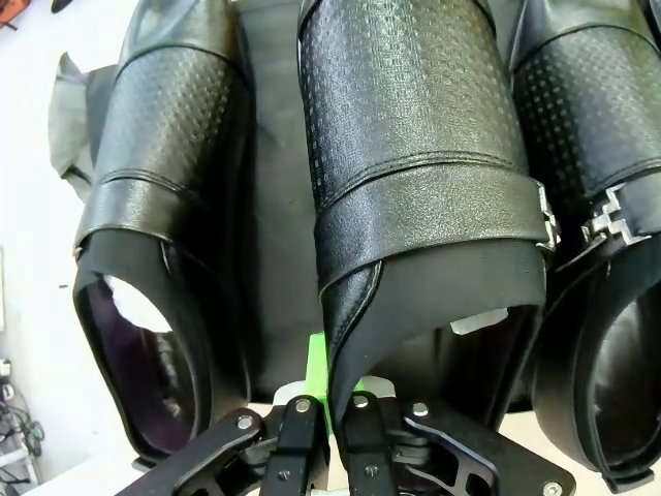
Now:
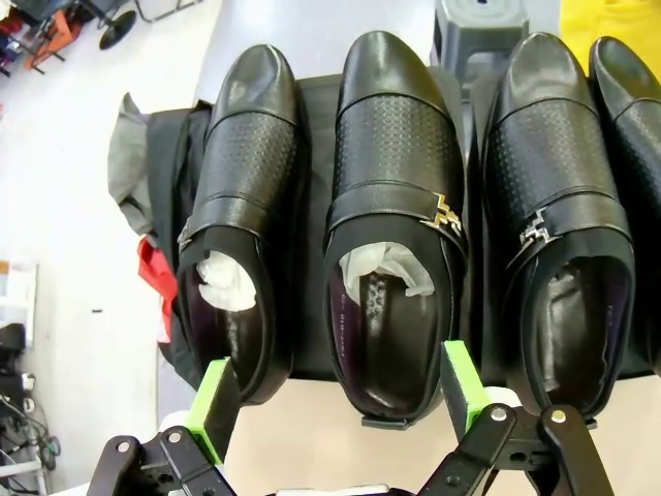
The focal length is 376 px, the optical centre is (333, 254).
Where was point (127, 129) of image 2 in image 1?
[66, 93]
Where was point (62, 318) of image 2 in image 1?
[30, 298]
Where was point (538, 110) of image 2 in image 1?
[588, 39]
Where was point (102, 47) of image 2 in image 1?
[54, 9]
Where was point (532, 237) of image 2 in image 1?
[604, 232]
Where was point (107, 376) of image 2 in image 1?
[80, 354]
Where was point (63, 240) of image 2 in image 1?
[24, 216]
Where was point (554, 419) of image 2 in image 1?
on the gripper
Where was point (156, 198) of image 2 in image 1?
hidden
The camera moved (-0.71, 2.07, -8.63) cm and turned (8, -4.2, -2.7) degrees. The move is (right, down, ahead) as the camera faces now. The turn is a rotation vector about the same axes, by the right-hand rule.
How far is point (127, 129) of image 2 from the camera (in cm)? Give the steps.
In image 1: (66, 93)
Lens distortion: too large to triangulate
Depth by eye ≈ 66.5 cm
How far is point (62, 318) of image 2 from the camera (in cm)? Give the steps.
In image 1: (30, 298)
Lens distortion: too large to triangulate
Depth by eye ≈ 165.5 cm
